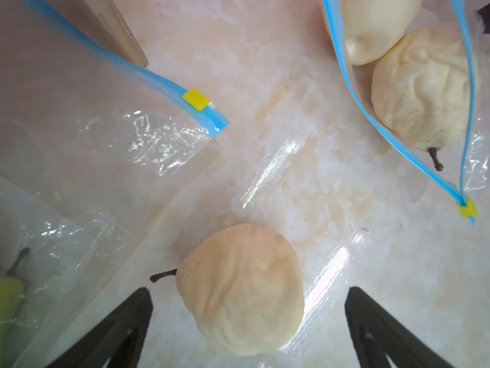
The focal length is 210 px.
Would the loose pear @ (240, 306) make it through a 0.11 m-wide passage?
1: Yes 2: No
Answer: 1
